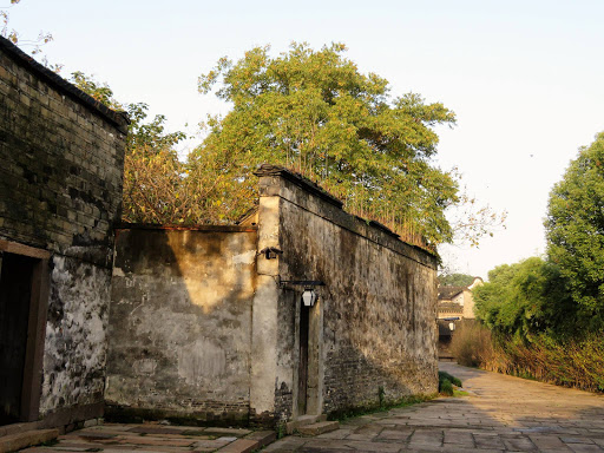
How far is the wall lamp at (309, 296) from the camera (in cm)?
851.6
